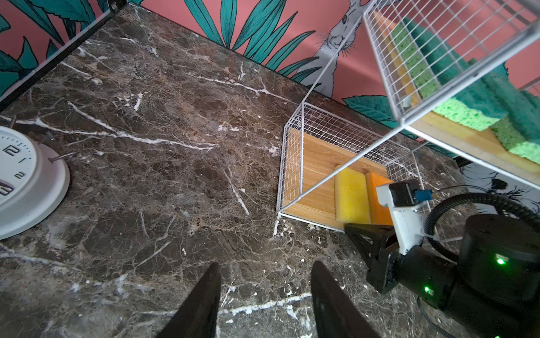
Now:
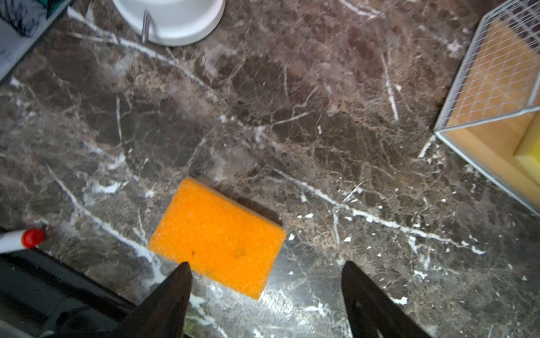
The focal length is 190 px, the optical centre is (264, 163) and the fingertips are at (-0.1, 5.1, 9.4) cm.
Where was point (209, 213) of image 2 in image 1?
out of view
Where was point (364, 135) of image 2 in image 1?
[225, 237]
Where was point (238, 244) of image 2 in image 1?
out of view
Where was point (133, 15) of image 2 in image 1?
out of view
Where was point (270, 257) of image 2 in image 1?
out of view
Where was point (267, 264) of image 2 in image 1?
out of view
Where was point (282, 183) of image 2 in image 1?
[155, 322]
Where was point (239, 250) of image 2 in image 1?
out of view
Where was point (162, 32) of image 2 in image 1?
out of view
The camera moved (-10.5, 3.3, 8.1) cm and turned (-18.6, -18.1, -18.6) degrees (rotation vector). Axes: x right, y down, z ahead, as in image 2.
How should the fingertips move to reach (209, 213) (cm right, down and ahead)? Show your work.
Match in image 1: out of view, so can't triangulate
Estimated depth ≈ 18.4 cm
Right of the camera ≈ -5.3 cm
Down from the camera ≈ 4.5 cm
From the fingertips = (right, down, depth) - fingertips = (-5.3, 4.5, 18.4) - (-0.1, 5.1, 9.4) = (-5.2, -0.6, 9.0) cm
If I closed now, would that point be between the fingertips? no
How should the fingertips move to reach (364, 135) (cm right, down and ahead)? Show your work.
Match in image 1: (225, 237)
Lens distortion: small
Without the rotation = (225, 237) rotated by (18.6, 18.1, 18.6) degrees = (275, 166)
Shift in x = 275 - 364 = -89 px
Pixels from centre = 275 - 264 = 11 px
Depth = (focal length * move right - pixels from centre * move ahead) / shift = (190 * (-10.5) - 11 * 8.1) / (-89) = (-1995 - 89.1) / (-89) = -2084.1 / (-89) = 23.4 cm
Right of the camera ≈ 12.3 cm
Down from the camera ≈ -3.3 cm
From the fingertips = (right, down, depth) - fingertips = (12.3, -3.3, 23.4) - (-0.1, 5.1, 9.4) = (12.4, -8.4, 14.0) cm
If I closed now, would that point be between the fingertips? no
